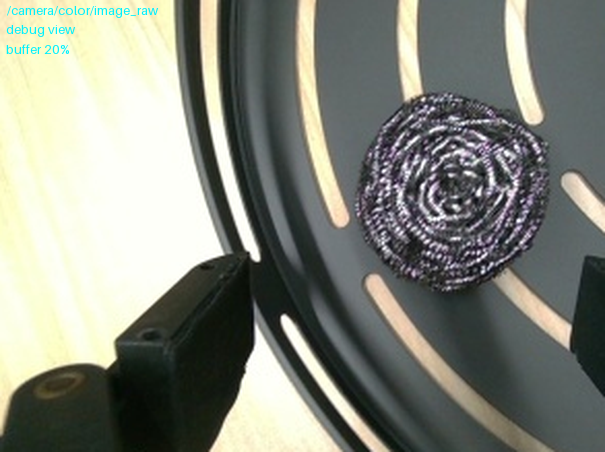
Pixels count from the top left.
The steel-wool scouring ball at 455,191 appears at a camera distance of 129 mm.
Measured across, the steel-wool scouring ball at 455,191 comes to 55 mm.
